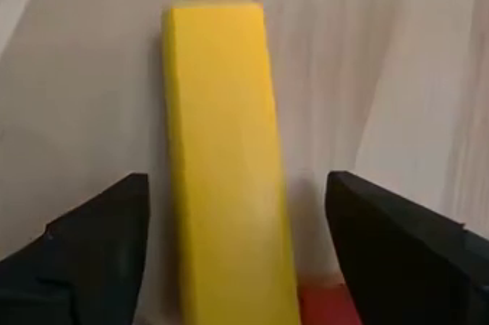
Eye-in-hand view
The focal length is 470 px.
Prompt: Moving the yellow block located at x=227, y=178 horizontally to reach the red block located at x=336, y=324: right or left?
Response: right

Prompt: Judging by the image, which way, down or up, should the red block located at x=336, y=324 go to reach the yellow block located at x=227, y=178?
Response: up

